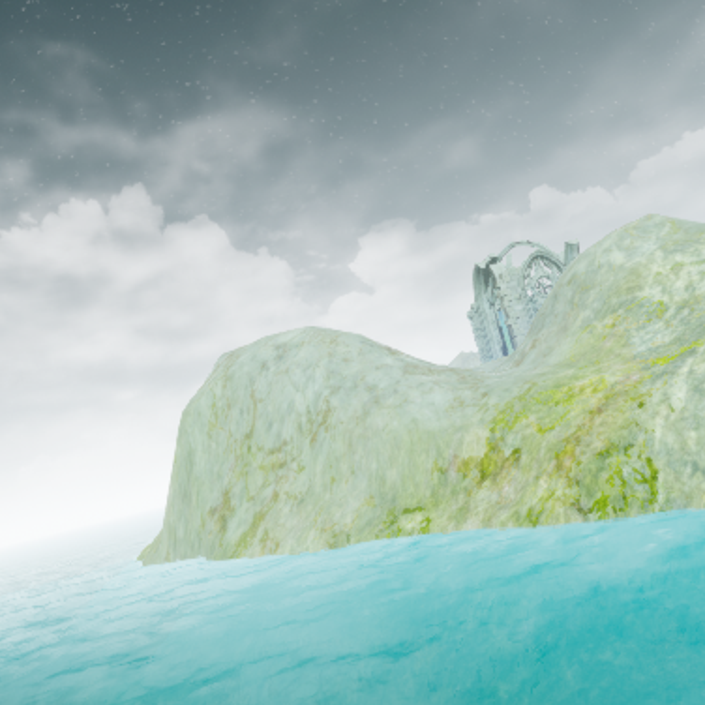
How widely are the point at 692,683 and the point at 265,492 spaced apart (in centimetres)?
1442

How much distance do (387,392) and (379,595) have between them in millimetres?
7213

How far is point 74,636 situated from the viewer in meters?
22.8

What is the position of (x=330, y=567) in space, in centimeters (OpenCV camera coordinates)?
(-61, 590, 1567)

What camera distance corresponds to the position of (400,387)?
19.5m

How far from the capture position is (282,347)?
25062mm

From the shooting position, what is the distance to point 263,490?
20.6 meters

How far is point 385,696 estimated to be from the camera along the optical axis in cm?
1140

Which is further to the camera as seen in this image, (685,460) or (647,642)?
(685,460)

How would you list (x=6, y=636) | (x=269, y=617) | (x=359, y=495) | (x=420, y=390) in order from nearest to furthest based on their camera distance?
1. (x=269, y=617)
2. (x=359, y=495)
3. (x=420, y=390)
4. (x=6, y=636)

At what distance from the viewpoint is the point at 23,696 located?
1949 cm

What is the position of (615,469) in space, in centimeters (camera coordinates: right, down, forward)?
(522, 243, 1213)

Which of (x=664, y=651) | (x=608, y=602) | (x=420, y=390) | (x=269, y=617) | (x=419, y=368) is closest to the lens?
(x=664, y=651)

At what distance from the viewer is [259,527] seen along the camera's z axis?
19.3 meters

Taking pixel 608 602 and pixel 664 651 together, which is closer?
pixel 664 651

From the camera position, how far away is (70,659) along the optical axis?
20.3 meters

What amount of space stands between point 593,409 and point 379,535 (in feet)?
20.5

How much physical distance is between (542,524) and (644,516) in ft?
6.22

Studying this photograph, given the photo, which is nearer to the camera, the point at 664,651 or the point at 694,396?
the point at 664,651

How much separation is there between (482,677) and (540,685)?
3.80ft

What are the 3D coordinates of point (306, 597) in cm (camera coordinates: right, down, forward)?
(-121, 643, 1488)

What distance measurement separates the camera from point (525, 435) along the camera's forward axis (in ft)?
48.7

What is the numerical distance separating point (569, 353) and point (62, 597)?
1493 inches
